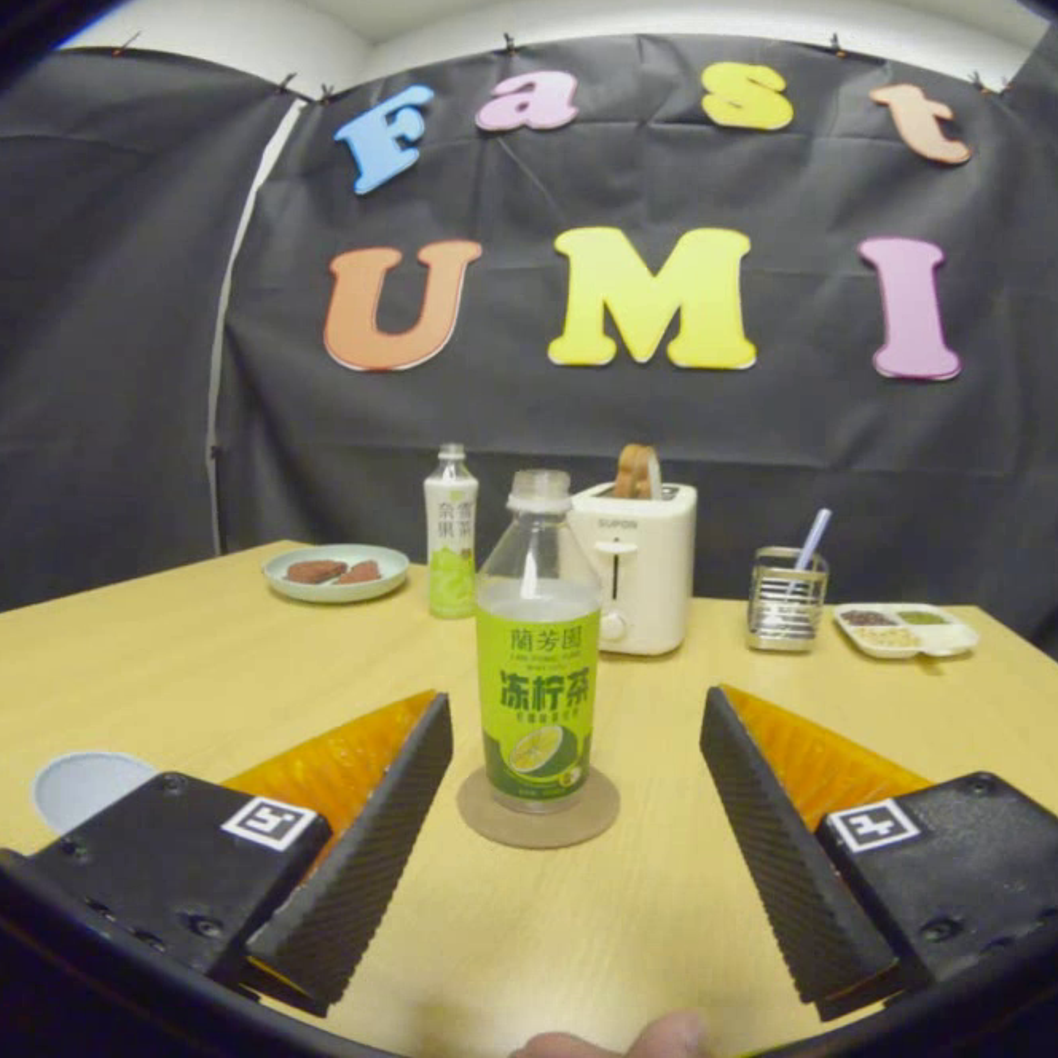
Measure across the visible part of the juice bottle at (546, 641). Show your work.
Actual size ≈ 5.3 cm
Edges: (478, 641), (596, 641)
Size in pixels = 596 − 478 = 118 px
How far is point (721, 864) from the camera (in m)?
0.174
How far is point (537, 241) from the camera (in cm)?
79.3
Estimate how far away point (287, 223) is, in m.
0.878
